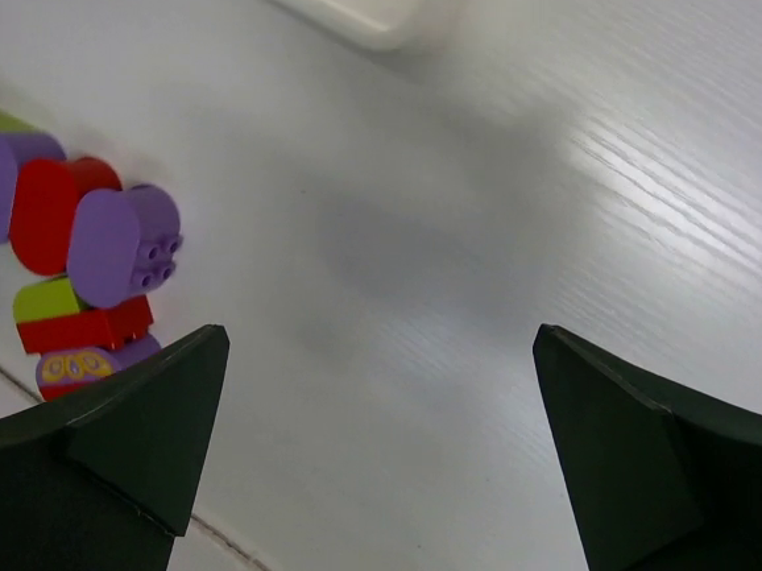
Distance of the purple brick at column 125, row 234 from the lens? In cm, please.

25 cm

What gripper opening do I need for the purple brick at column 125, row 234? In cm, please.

5 cm

